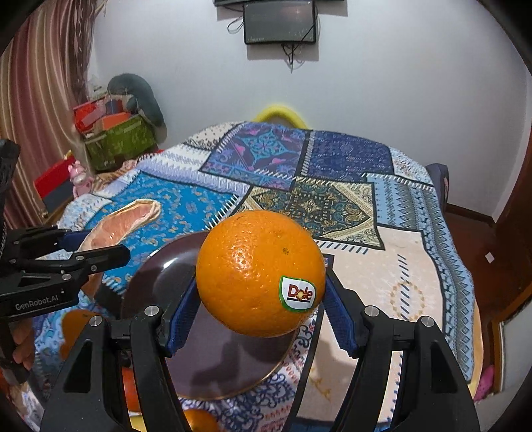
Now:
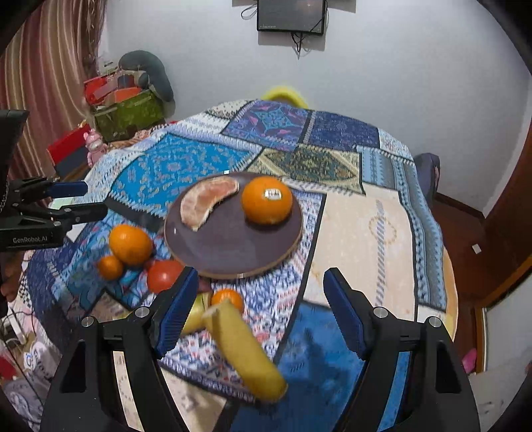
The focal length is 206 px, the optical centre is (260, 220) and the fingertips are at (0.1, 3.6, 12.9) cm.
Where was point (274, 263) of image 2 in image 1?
[258, 382]
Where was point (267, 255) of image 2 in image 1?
[250, 368]
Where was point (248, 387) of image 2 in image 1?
out of view
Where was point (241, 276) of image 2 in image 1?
[213, 398]
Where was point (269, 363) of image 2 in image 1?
out of view
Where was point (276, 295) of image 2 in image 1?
[260, 415]
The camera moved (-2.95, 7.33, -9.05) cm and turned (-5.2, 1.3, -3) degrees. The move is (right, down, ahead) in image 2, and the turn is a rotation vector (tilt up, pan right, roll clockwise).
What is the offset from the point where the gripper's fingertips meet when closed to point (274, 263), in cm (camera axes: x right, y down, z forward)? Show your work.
Same point in image 1: (258, 382)
Lens distortion: too large to triangulate
Depth ~ 23.2 cm
Right of the camera = (x - centre x) * depth / focal length = (274 - 260) * 23.2 / 206 = 1.6 cm
Down from the camera = (y - centre y) * depth / focal length = (263 - 220) * 23.2 / 206 = 4.8 cm
From the fingertips = (right, down, depth) - fingertips = (1.6, 4.8, 23.2) - (0.1, 3.6, 12.9) = (1.5, 1.2, 10.3) cm
If I closed now, would that point be between the fingertips? no
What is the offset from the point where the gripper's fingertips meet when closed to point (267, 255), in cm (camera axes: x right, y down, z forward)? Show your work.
Same point in image 1: (250, 368)
Lens distortion: too large to triangulate
Depth ~ 24.9 cm
Right of the camera = (x - centre x) * depth / focal length = (267 - 260) * 24.9 / 206 = 0.8 cm
Down from the camera = (y - centre y) * depth / focal length = (255 - 220) * 24.9 / 206 = 4.2 cm
From the fingertips = (right, down, depth) - fingertips = (0.8, 4.2, 24.9) - (0.1, 3.6, 12.9) = (0.7, 0.6, 12.0) cm
If I closed now, would that point be between the fingertips? no
